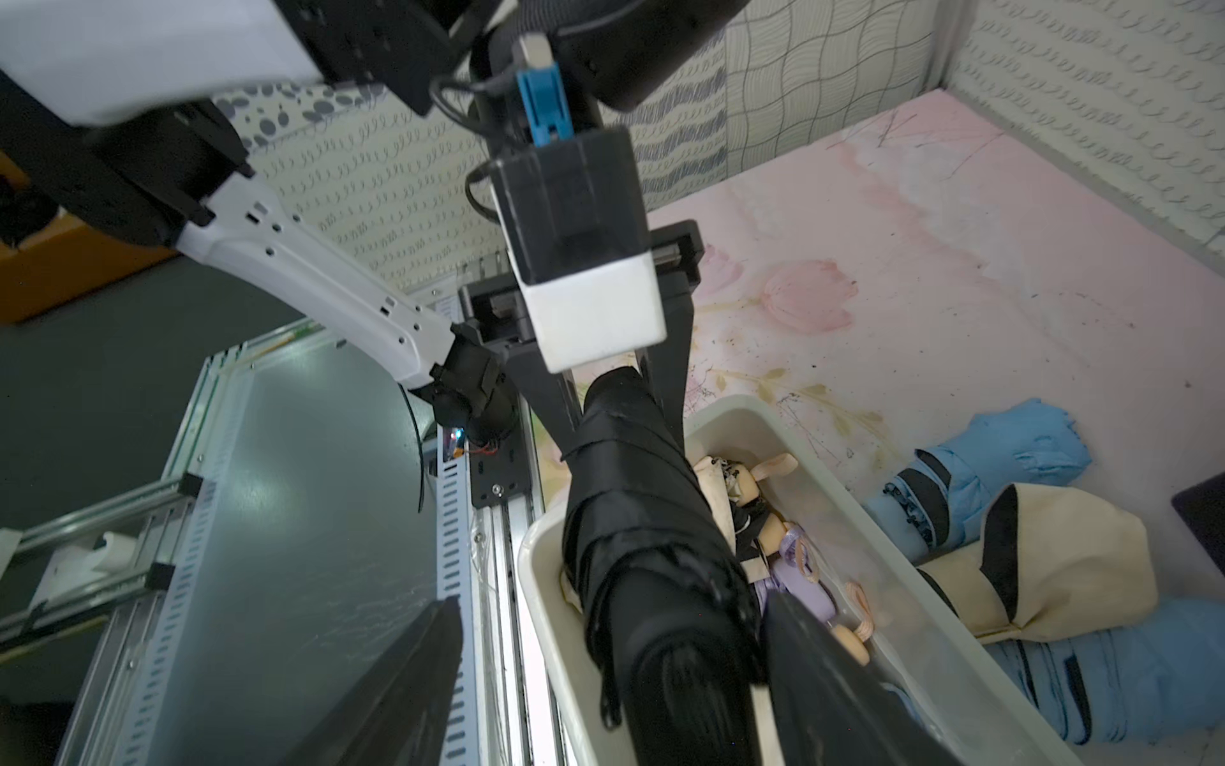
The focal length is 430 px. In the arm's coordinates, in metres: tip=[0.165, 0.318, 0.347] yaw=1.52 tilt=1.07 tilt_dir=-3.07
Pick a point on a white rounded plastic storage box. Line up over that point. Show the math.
White rounded plastic storage box: at (984, 722)
Spot straight below the gripper: (609, 619)
Offset right in the picture: about 0.162 m
Offset up in the picture: about -0.024 m
Picture right, in the arm's axes = (cos(yaw), sin(yaw)) = (cos(1.52), sin(1.52)) = (0.051, 0.999)
Picture up, in the arm's axes = (-sin(yaw), cos(yaw)) = (-0.999, 0.051)
Move = offset right * picture right + offset up * picture up = 0.162 * (0.051, 0.999) + (-0.024) * (-0.999, 0.051) = (0.032, 0.161) m
New position = tip + move = (0.165, 0.318) + (0.032, 0.161) = (0.197, 0.479) m
Distance to move = sqrt(0.032^2 + 0.161^2) = 0.164 m
Lined up already (within 0.02 m)? 0.164 >= 0.02, so no
